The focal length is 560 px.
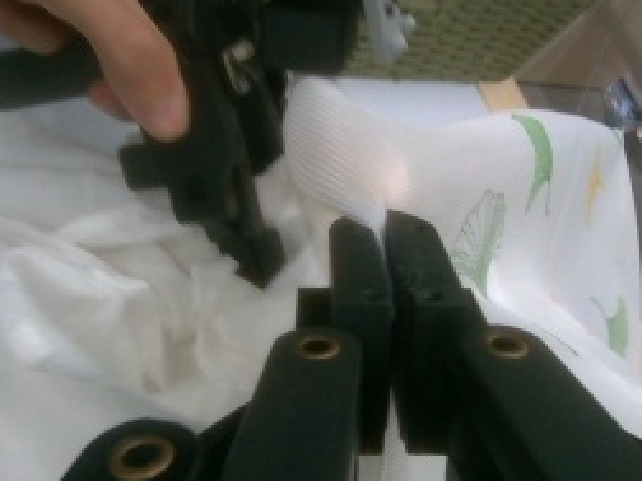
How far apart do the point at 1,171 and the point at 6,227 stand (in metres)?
0.04

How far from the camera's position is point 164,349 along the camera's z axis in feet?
0.82

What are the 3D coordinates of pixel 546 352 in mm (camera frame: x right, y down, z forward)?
(28, 14, 69)

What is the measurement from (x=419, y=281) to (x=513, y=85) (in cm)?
48.5

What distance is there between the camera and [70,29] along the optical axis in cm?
19.4

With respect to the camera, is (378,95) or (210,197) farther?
(378,95)

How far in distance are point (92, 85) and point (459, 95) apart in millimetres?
338

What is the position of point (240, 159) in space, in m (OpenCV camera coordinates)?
(-0.028, -0.028, 0.192)

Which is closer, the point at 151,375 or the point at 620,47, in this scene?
the point at 151,375

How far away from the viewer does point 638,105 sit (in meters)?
2.15

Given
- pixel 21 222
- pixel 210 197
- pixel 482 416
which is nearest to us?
pixel 482 416

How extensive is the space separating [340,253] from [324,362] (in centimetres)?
3.1

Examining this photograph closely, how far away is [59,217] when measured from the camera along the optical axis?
26.0 cm

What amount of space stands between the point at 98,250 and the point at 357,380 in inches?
8.49

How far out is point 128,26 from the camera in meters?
0.15

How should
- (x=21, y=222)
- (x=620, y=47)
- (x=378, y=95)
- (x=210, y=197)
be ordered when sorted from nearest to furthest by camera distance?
(x=210, y=197)
(x=21, y=222)
(x=378, y=95)
(x=620, y=47)

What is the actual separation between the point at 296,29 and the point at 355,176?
0.07 metres

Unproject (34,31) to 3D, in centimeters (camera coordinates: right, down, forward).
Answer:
(-9.9, -7.2, 18.8)

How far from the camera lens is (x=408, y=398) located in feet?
0.27

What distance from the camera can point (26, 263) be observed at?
9.05 inches

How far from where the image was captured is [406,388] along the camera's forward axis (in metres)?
0.08

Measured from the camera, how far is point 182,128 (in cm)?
17.5

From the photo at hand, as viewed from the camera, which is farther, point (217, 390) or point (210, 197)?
point (217, 390)
